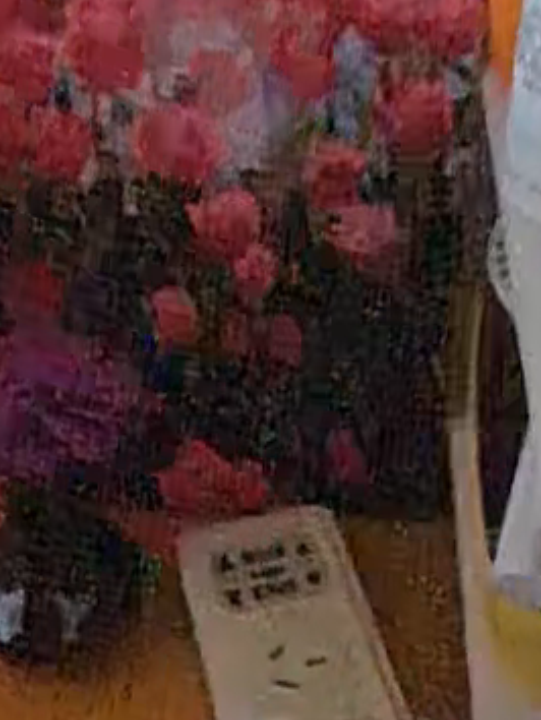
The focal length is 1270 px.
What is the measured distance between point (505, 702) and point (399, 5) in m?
0.309

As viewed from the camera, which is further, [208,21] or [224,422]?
[224,422]

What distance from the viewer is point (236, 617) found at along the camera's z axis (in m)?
0.570

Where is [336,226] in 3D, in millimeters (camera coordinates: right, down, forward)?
(27, -55, 537)

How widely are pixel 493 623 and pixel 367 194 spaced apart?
0.607 feet

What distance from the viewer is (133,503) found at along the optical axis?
647 mm

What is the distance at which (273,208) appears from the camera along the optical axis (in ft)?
1.788

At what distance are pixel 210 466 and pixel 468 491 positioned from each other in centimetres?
13.2

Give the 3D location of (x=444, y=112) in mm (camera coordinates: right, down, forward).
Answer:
(73, -104, 548)

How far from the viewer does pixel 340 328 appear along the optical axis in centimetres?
56.1

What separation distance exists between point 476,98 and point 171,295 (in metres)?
0.157

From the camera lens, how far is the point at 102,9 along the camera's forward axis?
50.2 centimetres

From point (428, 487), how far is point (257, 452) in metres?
0.086

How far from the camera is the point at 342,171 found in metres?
0.539

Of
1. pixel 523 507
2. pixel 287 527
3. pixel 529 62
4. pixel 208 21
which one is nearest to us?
pixel 529 62

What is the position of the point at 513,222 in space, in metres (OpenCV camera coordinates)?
(0.085, -0.048, 0.457)

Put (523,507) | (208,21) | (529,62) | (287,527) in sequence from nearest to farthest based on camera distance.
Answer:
(529,62) < (208,21) < (523,507) < (287,527)

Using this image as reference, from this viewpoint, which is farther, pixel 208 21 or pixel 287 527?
pixel 287 527

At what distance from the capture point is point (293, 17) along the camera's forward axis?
495mm

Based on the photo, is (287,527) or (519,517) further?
(287,527)

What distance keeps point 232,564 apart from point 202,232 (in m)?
0.156

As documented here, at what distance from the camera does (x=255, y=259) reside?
1.828ft

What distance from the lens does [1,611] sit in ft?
1.883
